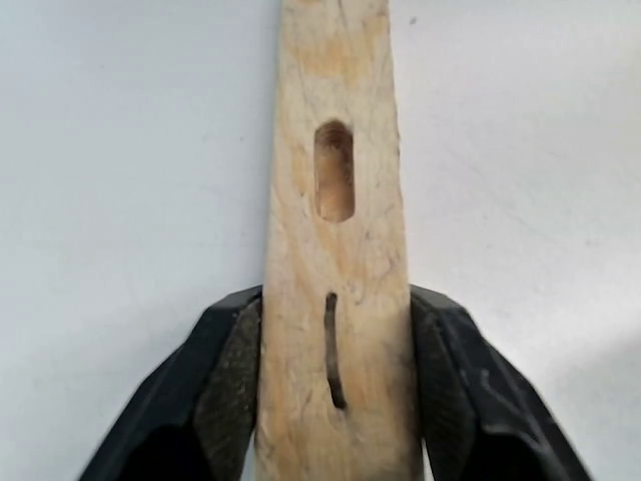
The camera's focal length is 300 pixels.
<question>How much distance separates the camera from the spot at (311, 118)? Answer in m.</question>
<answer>0.093 meters</answer>
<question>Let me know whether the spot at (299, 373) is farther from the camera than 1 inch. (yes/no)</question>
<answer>yes</answer>
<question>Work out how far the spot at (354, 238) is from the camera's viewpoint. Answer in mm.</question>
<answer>84 millimeters</answer>
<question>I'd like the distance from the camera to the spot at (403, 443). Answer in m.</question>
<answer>0.071 meters</answer>
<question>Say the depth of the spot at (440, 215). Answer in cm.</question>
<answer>10.7 centimeters</answer>
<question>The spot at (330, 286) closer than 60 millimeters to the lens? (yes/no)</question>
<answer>no</answer>
